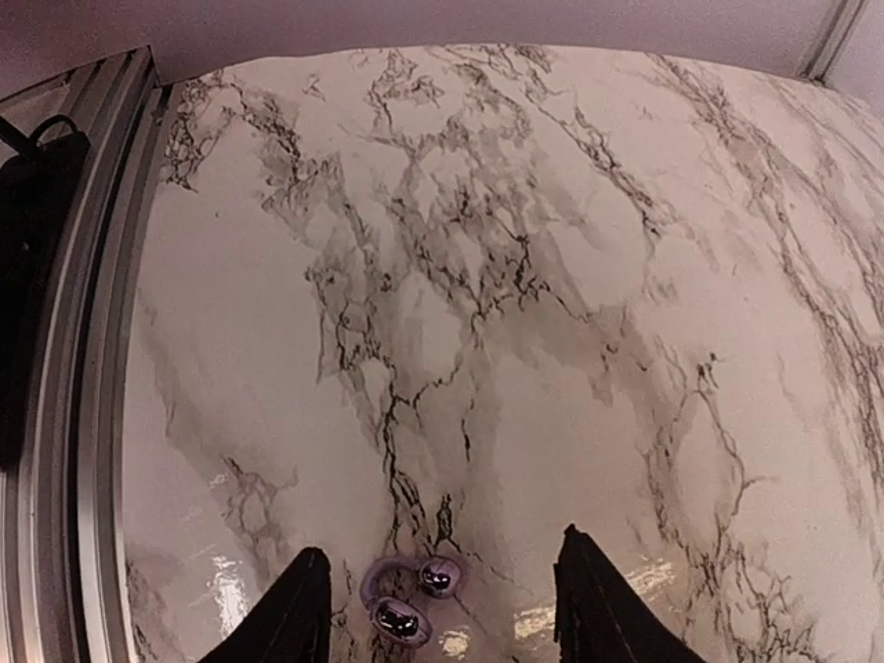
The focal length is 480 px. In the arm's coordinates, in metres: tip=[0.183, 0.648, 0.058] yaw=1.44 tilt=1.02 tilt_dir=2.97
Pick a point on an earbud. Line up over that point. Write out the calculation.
Earbud: at (397, 620)
Where the gripper would land: (428, 576)
Error right in the image ≈ -0.008 m
Error up in the image ≈ -0.012 m
Image right, in the arm's axes = (cos(yaw), sin(yaw)) = (cos(1.44), sin(1.44)) = (0.130, 0.991)
Image up, in the arm's axes = (-sin(yaw), cos(yaw)) = (-0.991, 0.130)
Move = error right · image right + error up · image up = -0.008 · (0.130, 0.991) + (-0.012) · (-0.991, 0.130) = (0.011, -0.009) m
Goal = tip + move = (0.183, 0.648) + (0.011, -0.009) = (0.194, 0.639) m
Length of the move = √(0.011² + (-0.009)²) = 0.014 m
Lined up before moving (within 0.02 m)? 0.014 < 0.02, so yes
